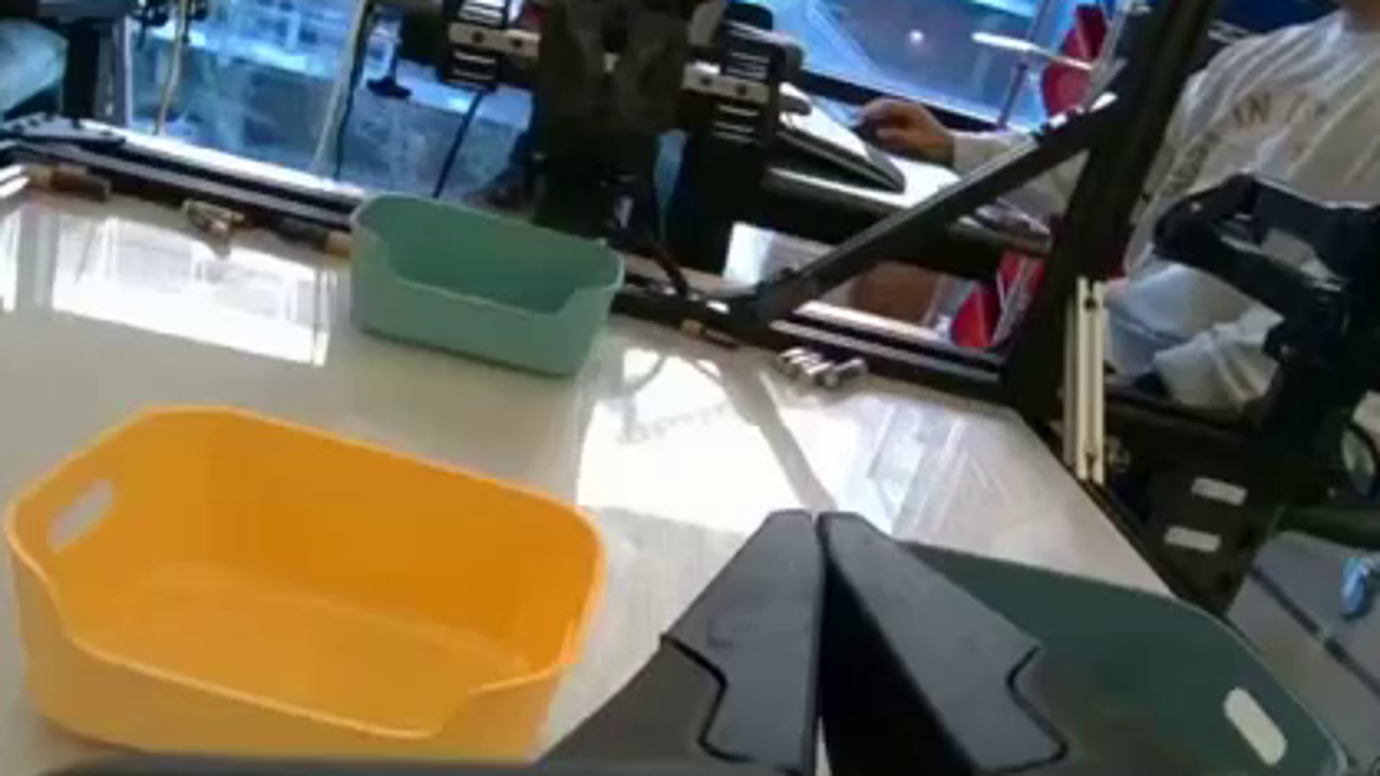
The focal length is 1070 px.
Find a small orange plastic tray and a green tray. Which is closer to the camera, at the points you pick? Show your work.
Small orange plastic tray: pixel (302, 596), depth ~ 35.9 cm
Green tray: pixel (536, 282), depth ~ 68.9 cm
Comparison: 35.9 < 68.9
Closer: small orange plastic tray
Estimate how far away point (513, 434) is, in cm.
52.7
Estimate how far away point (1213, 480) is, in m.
0.842
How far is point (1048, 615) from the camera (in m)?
0.413
